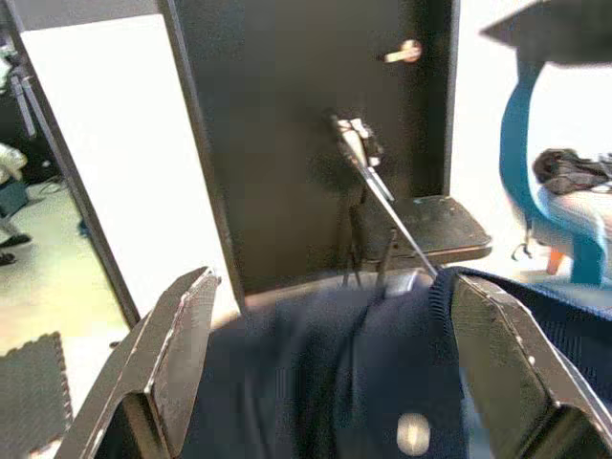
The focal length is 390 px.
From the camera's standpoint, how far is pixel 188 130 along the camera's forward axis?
1.01 meters

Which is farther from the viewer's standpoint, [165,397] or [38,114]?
[38,114]

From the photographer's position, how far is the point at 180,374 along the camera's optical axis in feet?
0.26

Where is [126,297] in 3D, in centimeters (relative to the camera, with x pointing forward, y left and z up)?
(109.0, 50.5, -18.9)

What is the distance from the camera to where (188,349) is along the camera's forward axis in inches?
3.30

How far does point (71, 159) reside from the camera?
0.96 metres

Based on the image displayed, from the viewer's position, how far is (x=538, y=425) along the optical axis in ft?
0.23

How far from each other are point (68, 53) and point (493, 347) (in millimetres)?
1089

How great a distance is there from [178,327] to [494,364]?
0.222 feet

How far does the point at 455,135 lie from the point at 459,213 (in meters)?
0.27

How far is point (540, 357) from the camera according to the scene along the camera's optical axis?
0.07 metres

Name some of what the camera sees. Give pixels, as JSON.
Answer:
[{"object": "thin black stand", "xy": [383, 191]}, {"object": "garment", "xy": [316, 382]}, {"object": "hanger", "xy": [358, 147]}]

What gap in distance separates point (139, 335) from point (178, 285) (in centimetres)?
2.1

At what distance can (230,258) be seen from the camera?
3.839 ft

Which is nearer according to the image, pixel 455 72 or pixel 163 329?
pixel 163 329

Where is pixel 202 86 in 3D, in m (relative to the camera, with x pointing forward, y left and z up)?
(1.018, 0.275, 0.377)

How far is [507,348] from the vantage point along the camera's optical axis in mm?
80

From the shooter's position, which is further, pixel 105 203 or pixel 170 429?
pixel 105 203
